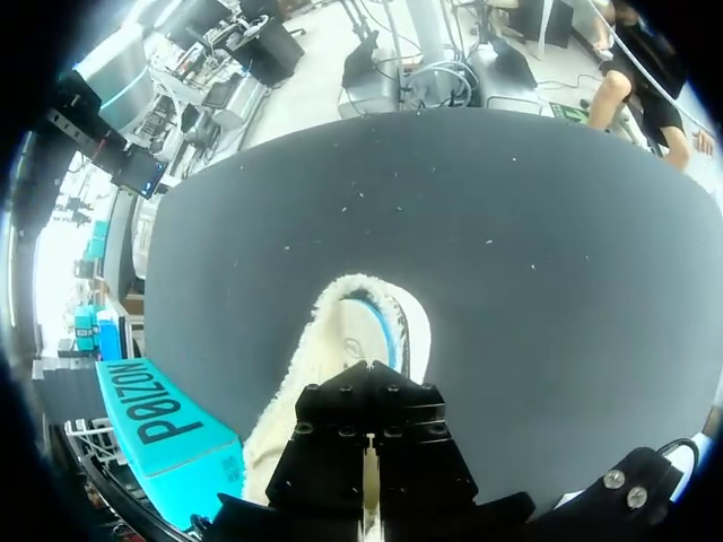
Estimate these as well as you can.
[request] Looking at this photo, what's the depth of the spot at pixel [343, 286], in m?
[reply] 0.138 m.
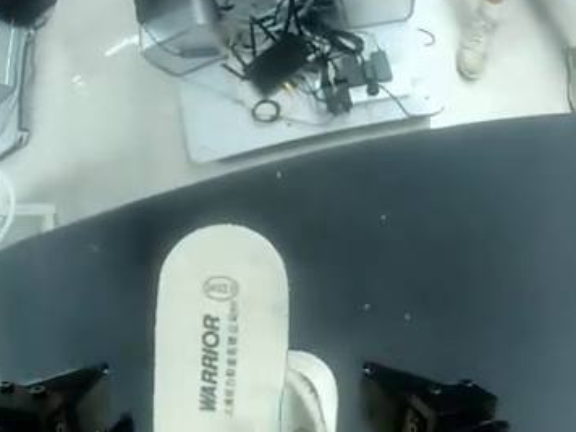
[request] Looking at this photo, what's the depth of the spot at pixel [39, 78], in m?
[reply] 1.320 m.
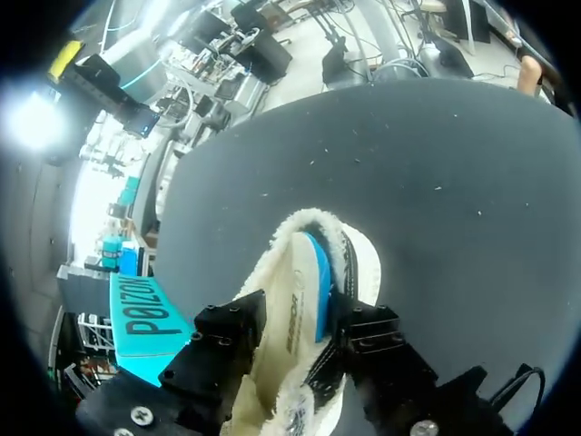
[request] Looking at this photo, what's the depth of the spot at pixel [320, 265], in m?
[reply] 0.102 m.
